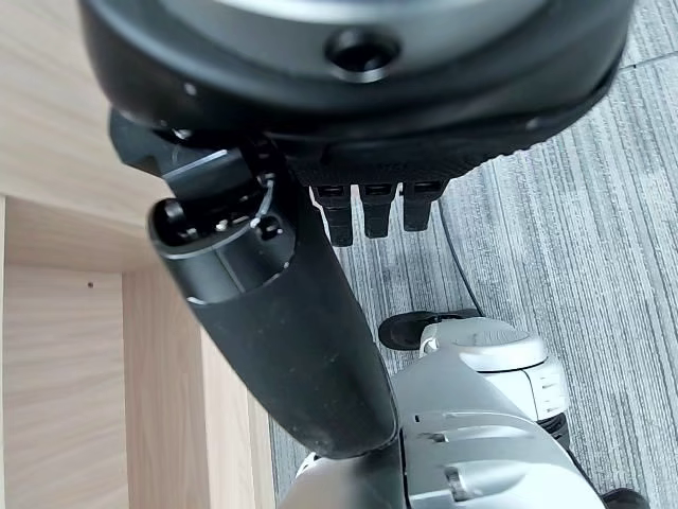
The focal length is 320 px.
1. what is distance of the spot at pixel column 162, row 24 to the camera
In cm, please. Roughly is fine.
about 4 centimeters
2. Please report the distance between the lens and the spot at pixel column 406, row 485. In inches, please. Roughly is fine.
about 4 inches
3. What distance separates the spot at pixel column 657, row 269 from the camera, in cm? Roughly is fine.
about 51 centimeters
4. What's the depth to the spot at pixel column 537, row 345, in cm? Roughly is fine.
about 27 centimeters
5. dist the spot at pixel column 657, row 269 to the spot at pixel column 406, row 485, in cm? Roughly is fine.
about 63 centimeters
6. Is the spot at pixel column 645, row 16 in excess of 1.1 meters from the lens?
no
